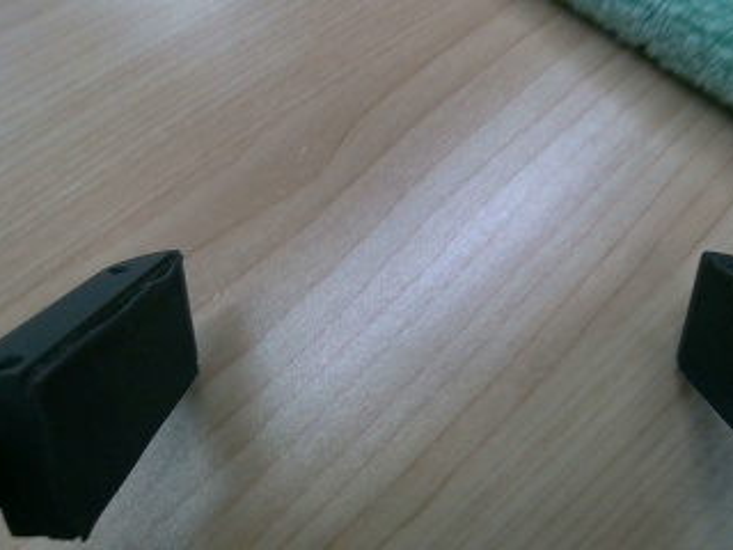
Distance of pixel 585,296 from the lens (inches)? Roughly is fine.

4 in or so.

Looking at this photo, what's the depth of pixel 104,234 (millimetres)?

It's about 116 mm away.

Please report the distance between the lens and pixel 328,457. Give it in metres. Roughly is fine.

0.09 m, roughly.

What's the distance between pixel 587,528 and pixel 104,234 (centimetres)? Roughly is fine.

12 cm

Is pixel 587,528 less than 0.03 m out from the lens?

no

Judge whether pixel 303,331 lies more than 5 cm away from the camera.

yes

